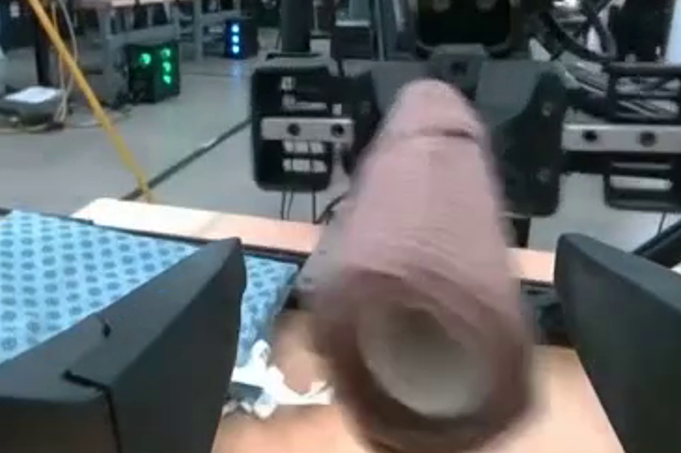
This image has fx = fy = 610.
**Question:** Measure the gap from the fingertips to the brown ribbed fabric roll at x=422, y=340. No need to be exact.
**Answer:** 2 cm

